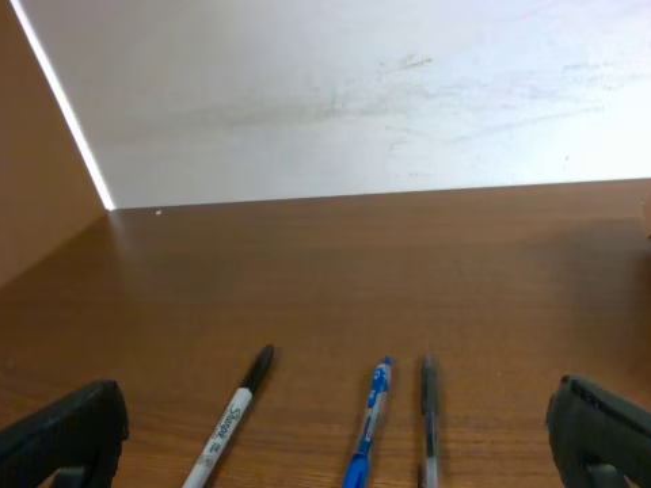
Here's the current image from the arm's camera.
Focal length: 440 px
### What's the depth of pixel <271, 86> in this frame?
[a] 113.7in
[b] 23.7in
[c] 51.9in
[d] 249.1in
b

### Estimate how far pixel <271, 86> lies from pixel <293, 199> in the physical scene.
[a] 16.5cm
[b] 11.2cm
a

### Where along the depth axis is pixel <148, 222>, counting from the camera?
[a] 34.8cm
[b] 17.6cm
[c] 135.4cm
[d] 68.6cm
d

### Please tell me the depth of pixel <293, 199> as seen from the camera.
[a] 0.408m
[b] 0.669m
b

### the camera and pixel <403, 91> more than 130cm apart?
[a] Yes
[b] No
b

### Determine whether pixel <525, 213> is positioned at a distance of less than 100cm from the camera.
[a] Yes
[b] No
a

